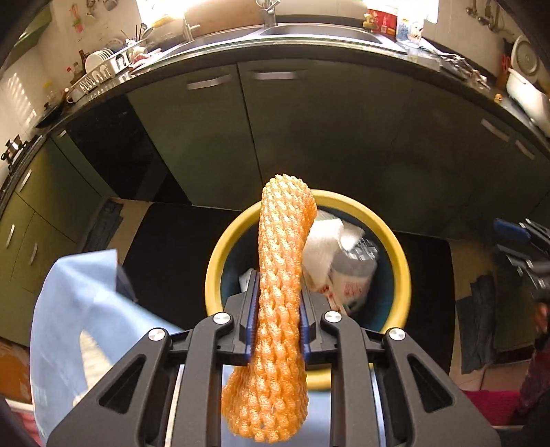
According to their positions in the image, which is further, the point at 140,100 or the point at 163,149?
the point at 163,149

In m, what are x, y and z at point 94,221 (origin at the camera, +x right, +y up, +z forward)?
(-1.295, 0.044, 1.132)

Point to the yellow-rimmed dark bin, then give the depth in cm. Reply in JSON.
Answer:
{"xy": [400, 254], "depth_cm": 21.6}

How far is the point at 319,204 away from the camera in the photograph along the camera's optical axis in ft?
0.895

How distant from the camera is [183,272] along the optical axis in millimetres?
900

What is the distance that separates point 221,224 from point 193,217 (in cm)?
17.0

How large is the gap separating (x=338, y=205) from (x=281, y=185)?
6.01 inches

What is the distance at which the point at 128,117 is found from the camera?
1.765 ft

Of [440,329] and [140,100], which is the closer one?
[140,100]

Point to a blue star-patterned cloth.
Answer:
[69,309]

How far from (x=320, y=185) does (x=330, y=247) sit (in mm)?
531

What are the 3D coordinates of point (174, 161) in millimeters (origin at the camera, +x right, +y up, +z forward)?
(-384, 255, 735)

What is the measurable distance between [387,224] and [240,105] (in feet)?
2.404

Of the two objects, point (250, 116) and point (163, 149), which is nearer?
point (250, 116)

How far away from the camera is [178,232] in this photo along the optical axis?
1004 millimetres

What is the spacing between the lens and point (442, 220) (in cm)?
69.3

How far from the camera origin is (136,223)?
1088 mm

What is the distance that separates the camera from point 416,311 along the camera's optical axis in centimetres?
71.1

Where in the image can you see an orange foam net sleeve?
[282,275]

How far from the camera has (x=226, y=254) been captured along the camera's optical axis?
0.252 metres
